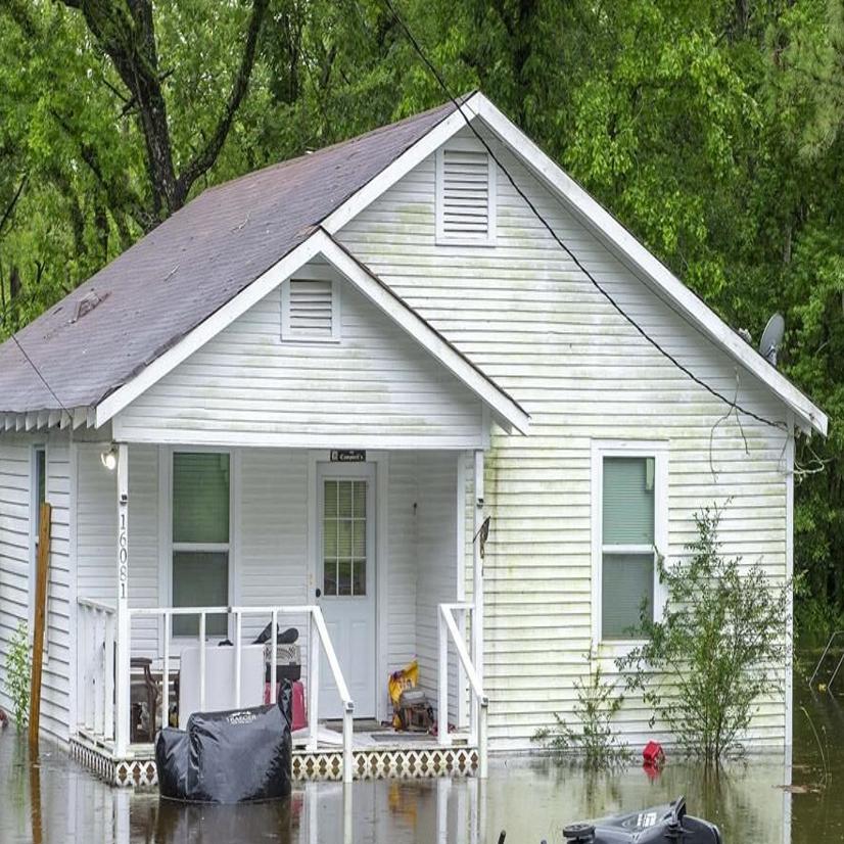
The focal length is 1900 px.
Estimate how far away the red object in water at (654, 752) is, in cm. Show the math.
Edge pixels: (653, 740), (653, 768)
Actual size ≈ 25.5 cm
Apparent size = 768 - 740 = 28 px
Distance from the camera = focal length · actual size / apparent size = 1900 · 25.5 / 28 = 1730.4 cm
